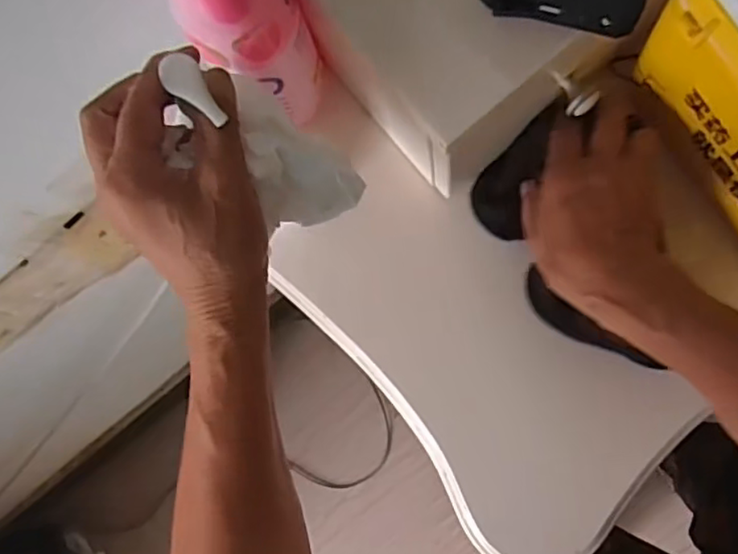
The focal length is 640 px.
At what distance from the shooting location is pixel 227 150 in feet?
1.072

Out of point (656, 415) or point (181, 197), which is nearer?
point (181, 197)

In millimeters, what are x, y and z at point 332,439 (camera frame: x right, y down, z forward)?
(-68, 313, 1203)

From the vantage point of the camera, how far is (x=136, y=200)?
12.15 inches

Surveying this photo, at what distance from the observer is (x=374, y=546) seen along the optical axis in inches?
45.36

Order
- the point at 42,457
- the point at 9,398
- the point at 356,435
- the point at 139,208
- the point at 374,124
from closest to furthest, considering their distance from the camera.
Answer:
1. the point at 139,208
2. the point at 374,124
3. the point at 9,398
4. the point at 42,457
5. the point at 356,435

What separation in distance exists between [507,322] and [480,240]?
65 mm

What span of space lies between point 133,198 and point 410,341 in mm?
243

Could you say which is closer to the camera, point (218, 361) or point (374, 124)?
point (218, 361)

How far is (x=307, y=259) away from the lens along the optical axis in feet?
1.615

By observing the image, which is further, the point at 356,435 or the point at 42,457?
the point at 356,435

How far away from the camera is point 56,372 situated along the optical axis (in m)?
0.773

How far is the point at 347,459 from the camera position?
1194 millimetres

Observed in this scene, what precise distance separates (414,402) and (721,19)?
1.011ft

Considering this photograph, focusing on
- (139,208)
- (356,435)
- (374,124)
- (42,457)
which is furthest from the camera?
(356,435)

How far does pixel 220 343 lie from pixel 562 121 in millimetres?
280

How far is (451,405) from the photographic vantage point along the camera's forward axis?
477mm

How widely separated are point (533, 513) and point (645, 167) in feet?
0.846

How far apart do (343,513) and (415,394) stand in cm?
76.2

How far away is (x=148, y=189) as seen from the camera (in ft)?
1.015

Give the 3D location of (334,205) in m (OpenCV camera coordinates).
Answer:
(-0.019, -0.038, 0.364)

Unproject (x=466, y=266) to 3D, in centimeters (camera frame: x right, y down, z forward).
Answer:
(7.5, -0.6, 48.4)

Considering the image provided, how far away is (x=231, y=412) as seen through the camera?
0.314m
